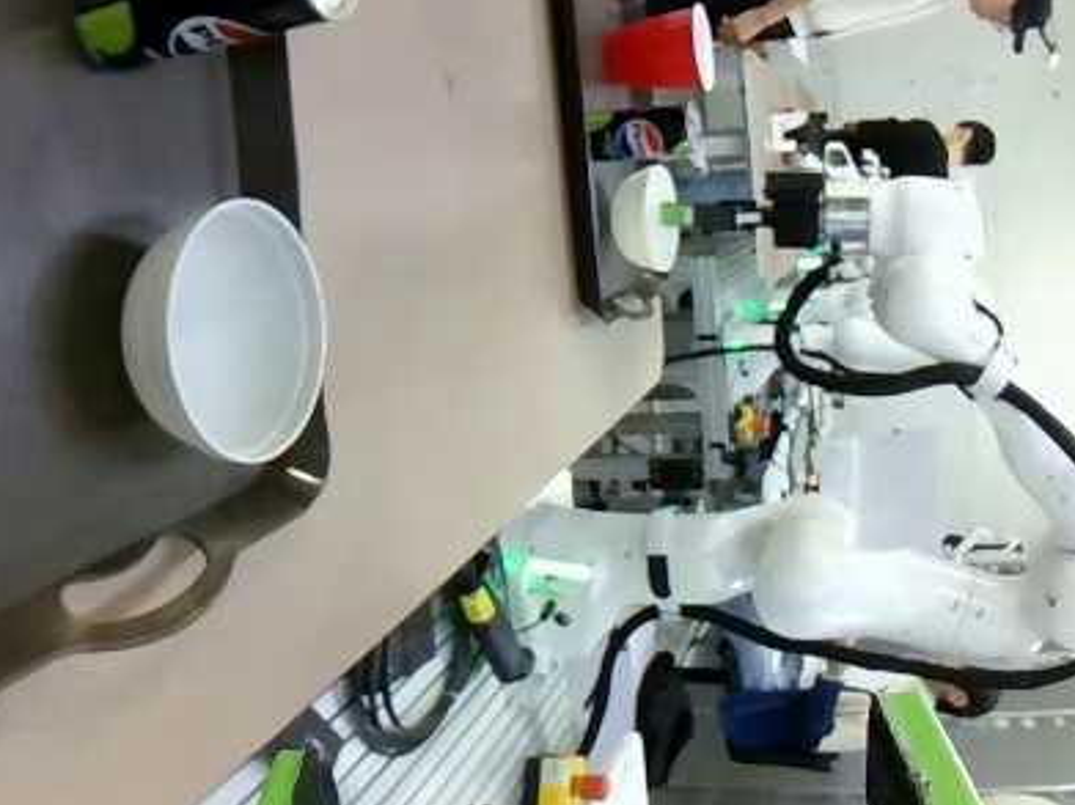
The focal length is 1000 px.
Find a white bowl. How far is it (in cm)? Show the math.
Location: (224, 309)
Edge pixels: (224, 204), (224, 457)
Span in the image = 457 - 204 = 253 px
Actual span ≈ 11.5 cm
Depth = focal length × actual span / span in the image = 1000 × 11.5 / 253 = 45.5 cm
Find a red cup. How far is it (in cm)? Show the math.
Location: (658, 53)
Edge pixels: (603, 48), (710, 48)
Span in the image = 710 - 603 = 107 px
Actual span ≈ 11.9 cm
Depth = focal length × actual span / span in the image = 1000 × 11.9 / 107 = 111.2 cm
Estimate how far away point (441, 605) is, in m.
1.043
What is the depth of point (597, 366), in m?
1.082
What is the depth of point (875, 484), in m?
3.068
